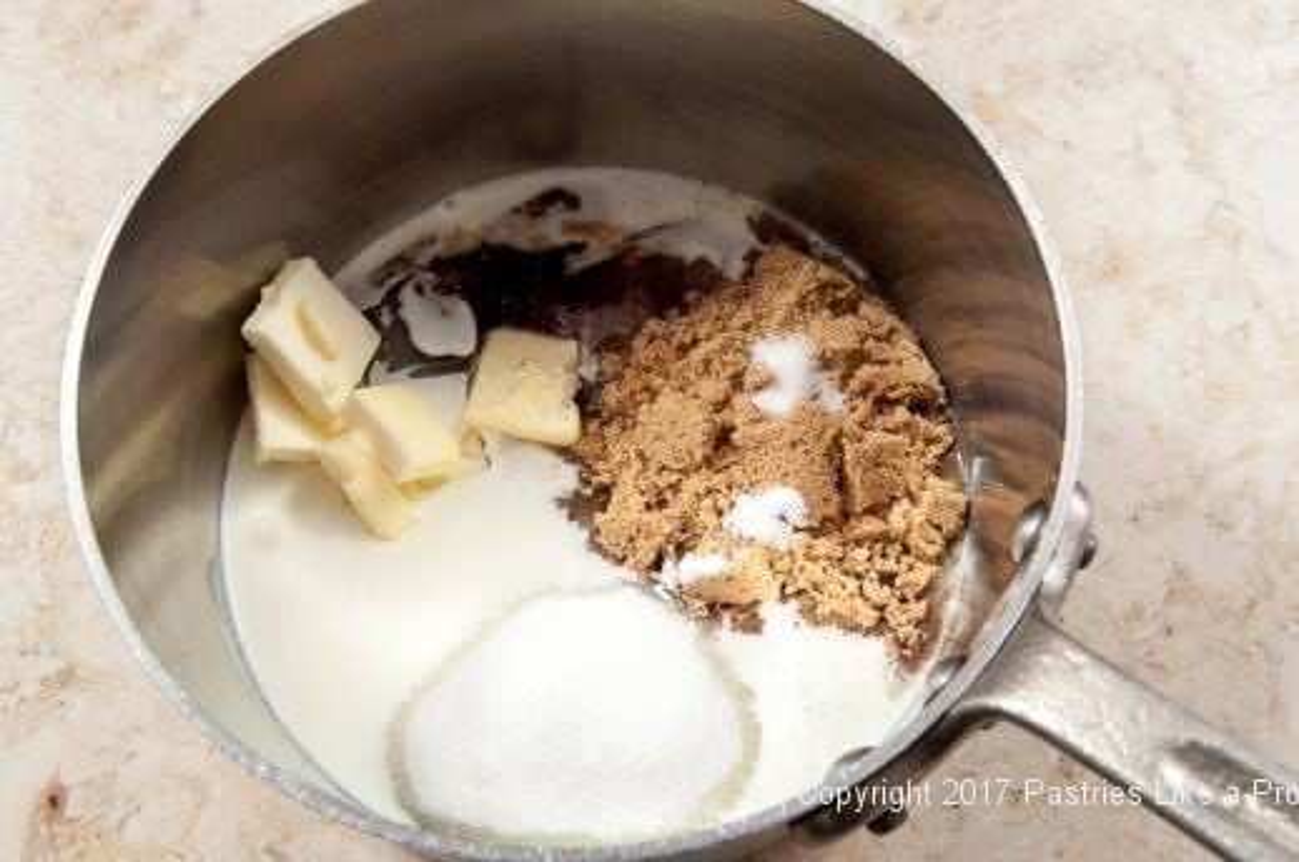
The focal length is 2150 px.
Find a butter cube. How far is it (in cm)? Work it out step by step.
Location: (312, 339)
Opposite edges: (284, 264), (337, 427)
Size in pixels = sqrt((337 - 284)^2 + (427 - 264)^2) = 171 px
Real size ≈ 3.5 cm
Distance from the camera = focal length * real size / size in pixels = 2150 * 3.5 / 171 = 44.0 cm
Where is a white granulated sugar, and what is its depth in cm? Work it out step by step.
Location: (578, 725)
Opposite edges: (397, 747), (748, 707)
Size in pixels = sqrt((748 - 397)^2 + (747 - 707)^2) = 353 px
Real size ≈ 6.7 cm
Distance from the camera = focal length * real size / size in pixels = 2150 * 6.7 / 353 = 40.8 cm
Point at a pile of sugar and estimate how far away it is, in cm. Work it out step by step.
Location: (778, 452)
Opposite edges: (628, 347), (939, 567)
Size in pixels = sqrt((939 - 628)^2 + (567 - 347)^2) = 381 px
Real size ≈ 7.6 cm
Distance from the camera = focal length * real size / size in pixels = 2150 * 7.6 / 381 = 42.9 cm
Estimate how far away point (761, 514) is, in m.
0.423
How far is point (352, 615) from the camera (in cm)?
42.7
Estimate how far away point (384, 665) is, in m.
0.424
